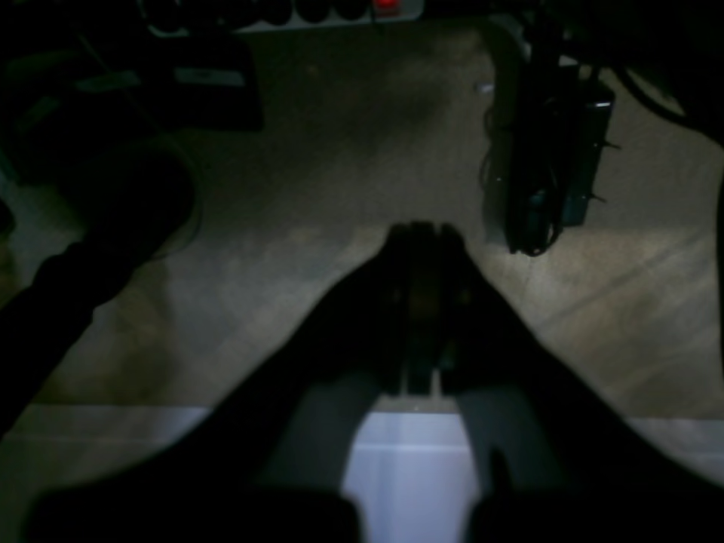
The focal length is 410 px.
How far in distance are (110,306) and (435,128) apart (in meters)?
0.81

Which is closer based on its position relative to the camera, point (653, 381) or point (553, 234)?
point (553, 234)

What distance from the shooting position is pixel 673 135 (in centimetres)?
55.2

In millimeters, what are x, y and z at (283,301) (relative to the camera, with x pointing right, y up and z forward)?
(-158, -62, 882)

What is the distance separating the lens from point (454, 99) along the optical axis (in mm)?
568

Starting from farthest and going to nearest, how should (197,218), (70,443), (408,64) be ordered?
(70,443) → (197,218) → (408,64)

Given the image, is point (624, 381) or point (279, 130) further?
point (624, 381)

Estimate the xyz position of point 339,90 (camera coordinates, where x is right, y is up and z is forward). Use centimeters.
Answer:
(-2.9, 25.5, 58.8)

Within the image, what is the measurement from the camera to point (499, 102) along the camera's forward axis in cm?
55.9

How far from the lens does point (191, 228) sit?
0.79 meters

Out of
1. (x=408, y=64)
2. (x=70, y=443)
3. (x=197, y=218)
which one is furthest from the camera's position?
(x=70, y=443)

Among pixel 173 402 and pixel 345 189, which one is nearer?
pixel 345 189

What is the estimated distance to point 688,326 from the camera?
30.49 inches

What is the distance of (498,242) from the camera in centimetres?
70.9

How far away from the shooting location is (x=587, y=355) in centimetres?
86.4

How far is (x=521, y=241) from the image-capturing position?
65.3cm

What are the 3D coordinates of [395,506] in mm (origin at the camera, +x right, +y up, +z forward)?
(81, -558, 962)

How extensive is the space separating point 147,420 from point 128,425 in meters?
0.05

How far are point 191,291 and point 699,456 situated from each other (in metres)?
1.27

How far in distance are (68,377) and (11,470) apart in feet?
0.77

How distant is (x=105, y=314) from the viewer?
99.4 cm

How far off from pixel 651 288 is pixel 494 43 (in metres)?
0.55

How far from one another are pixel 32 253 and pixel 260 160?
0.54 m
